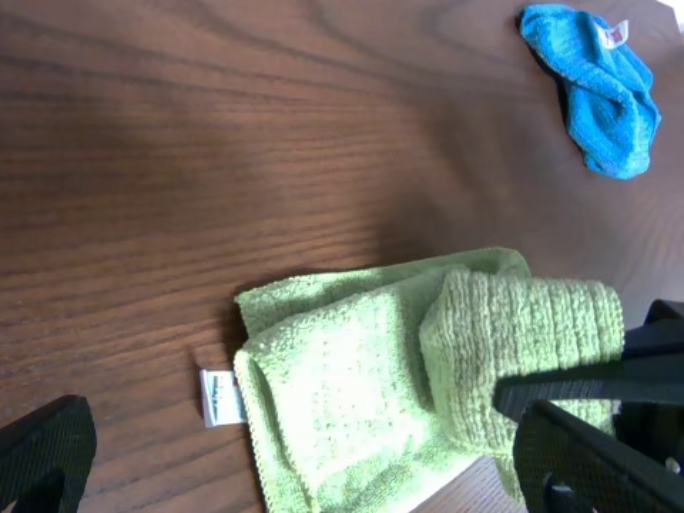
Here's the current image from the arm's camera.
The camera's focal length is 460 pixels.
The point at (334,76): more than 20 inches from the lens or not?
no
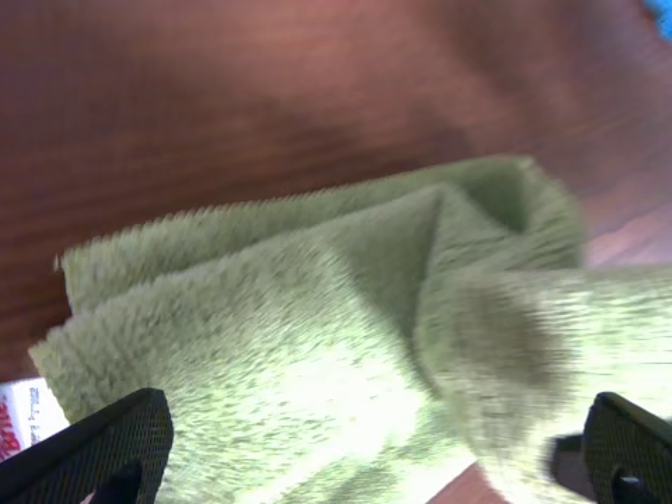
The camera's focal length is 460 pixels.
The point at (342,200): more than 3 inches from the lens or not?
yes
